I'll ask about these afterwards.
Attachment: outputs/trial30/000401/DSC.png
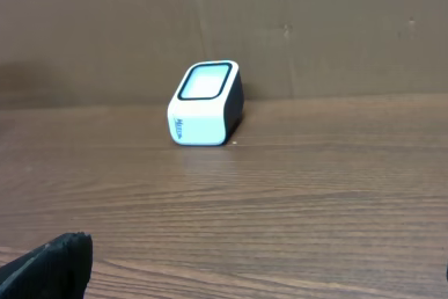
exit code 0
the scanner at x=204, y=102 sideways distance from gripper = Left 9.7 cm
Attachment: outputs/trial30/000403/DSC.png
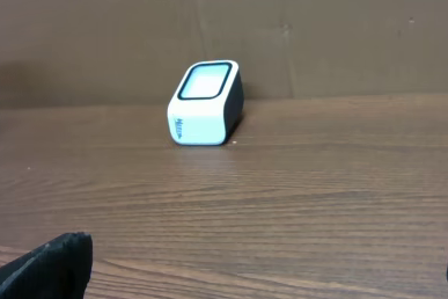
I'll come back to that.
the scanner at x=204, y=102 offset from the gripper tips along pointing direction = 41.7 cm
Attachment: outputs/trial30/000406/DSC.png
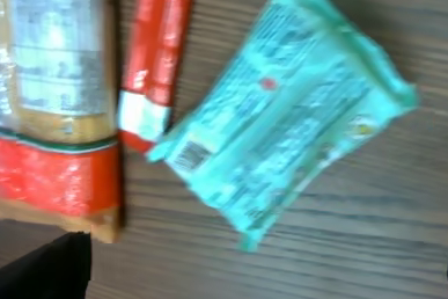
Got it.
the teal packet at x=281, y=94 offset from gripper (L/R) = Right 0.4 cm
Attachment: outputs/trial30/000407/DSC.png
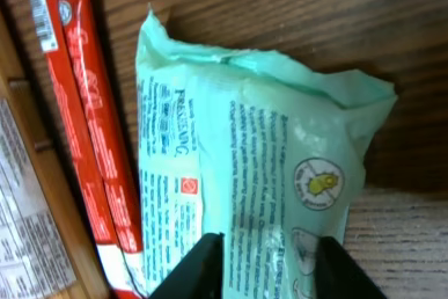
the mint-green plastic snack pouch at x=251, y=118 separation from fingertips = 3.5 cm
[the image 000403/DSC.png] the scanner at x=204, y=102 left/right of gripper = Left
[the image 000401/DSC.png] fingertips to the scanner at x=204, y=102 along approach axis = 41.7 cm
